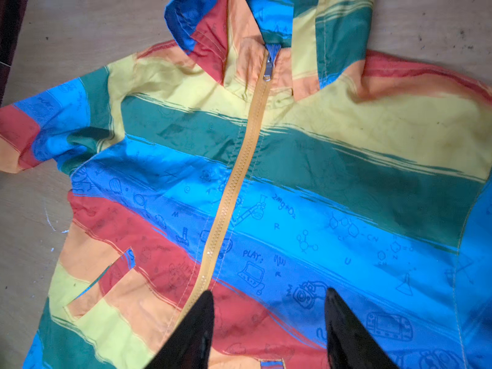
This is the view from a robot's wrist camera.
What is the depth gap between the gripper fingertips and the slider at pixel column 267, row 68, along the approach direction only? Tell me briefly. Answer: 7.7 in along the approach axis.
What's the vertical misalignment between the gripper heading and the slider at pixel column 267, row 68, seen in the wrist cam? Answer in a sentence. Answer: Shift 3.6 in up to line up.
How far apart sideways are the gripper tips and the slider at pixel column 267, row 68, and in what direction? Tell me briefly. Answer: Something like 0.2 in right.
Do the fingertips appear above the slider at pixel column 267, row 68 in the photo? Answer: No.
